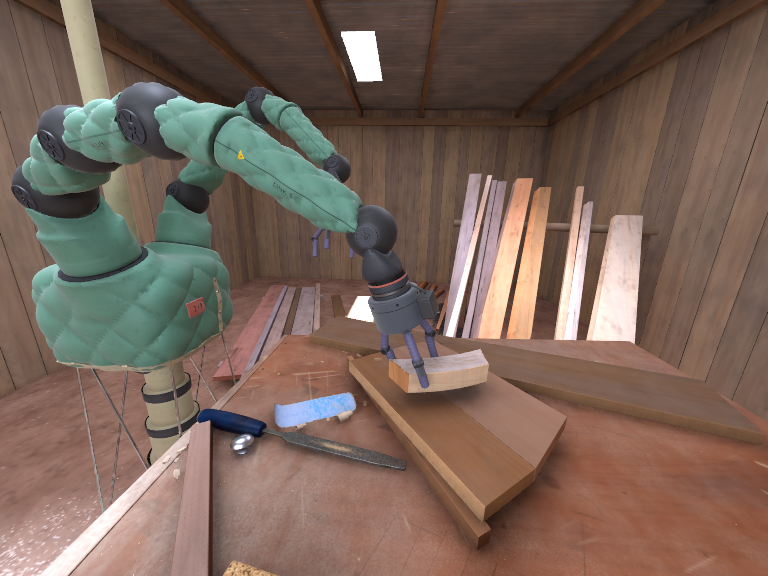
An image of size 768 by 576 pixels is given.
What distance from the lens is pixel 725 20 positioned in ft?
6.270

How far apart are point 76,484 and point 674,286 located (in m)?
3.931

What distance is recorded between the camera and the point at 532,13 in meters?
2.205

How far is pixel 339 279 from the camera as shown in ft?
16.839

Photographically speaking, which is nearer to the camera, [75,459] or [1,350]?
[75,459]

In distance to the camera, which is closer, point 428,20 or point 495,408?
point 495,408

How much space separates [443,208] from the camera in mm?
4713

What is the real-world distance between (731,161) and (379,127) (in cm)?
388.3

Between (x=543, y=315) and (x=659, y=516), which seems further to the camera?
(x=543, y=315)

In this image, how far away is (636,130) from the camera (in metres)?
2.673

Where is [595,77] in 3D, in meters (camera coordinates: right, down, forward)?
(2.405, -2.394, 3.226)

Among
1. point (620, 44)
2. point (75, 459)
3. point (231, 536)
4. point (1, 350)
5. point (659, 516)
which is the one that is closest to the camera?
point (231, 536)

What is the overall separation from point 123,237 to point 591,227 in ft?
9.685

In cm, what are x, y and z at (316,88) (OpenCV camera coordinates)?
(-87.1, -257.3, 365.9)

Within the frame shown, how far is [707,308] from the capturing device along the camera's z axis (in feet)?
6.559

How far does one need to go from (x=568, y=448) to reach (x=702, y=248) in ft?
8.581

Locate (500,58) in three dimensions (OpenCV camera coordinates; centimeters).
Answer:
(117.6, -231.6, 286.3)

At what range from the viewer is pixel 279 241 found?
5041 mm

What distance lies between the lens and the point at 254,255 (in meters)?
5.015

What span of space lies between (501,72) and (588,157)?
1.416 m

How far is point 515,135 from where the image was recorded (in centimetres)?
436.3

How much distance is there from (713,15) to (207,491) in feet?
12.150

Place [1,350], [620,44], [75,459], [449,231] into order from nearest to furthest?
[75,459] → [1,350] → [620,44] → [449,231]
